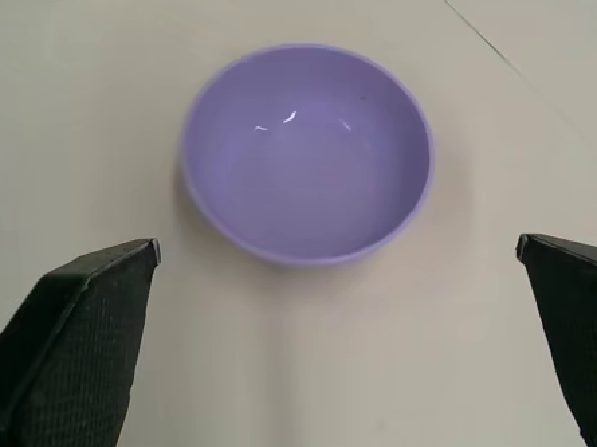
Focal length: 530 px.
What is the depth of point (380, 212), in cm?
28.6
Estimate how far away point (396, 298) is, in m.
0.287
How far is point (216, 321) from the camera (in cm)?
27.3
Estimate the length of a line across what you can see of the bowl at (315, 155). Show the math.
Real span ~ 12.8 cm
Edge pixels: (180, 155), (431, 155)
Apparent span = 431 - 180 = 251 px
